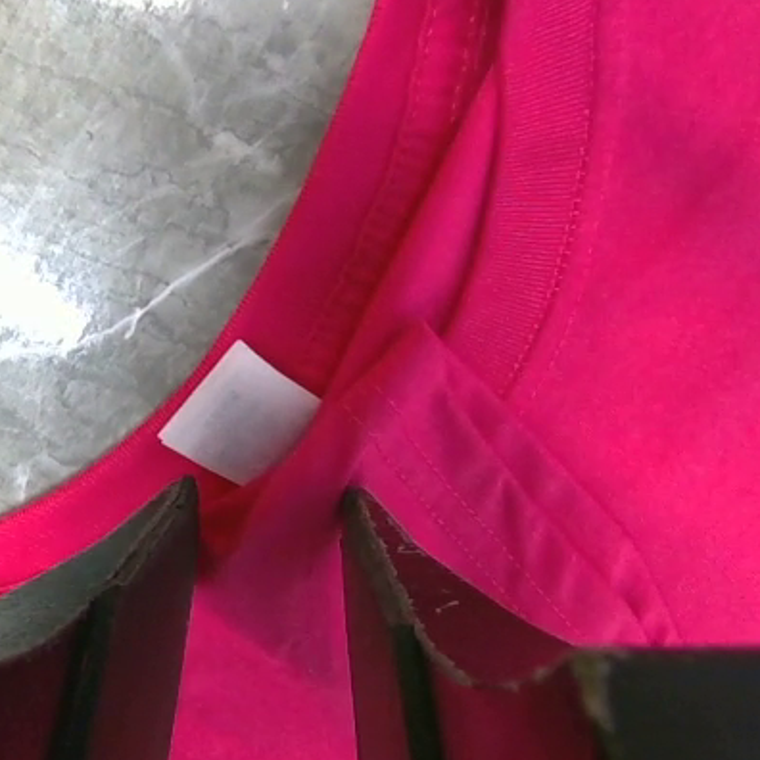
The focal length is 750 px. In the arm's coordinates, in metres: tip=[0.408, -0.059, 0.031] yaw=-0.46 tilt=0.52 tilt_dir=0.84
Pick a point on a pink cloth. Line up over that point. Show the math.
Pink cloth: pixel (584, 285)
Where the gripper would land: (266, 492)
Error right in the picture ~ 0.066 m
Error up in the picture ~ 0.040 m
Picture right, in the arm's axes = (cos(yaw), sin(yaw)) = (cos(-0.46), sin(-0.46)) = (0.896, -0.444)
Picture up, in the arm's axes = (-sin(yaw), cos(yaw)) = (0.444, 0.896)
Move = error right * picture right + error up * picture up = 0.066 * (0.896, -0.444) + 0.040 * (0.444, 0.896) = (0.077, 0.007) m
Goal = tip + move = (0.408, -0.059) + (0.077, 0.007) = (0.485, -0.052) m
Distance to move = sqrt(0.077**2 + 0.007**2) = 0.077 m
Already lined up (within 0.02 m)? 0.077 >= 0.02, so no
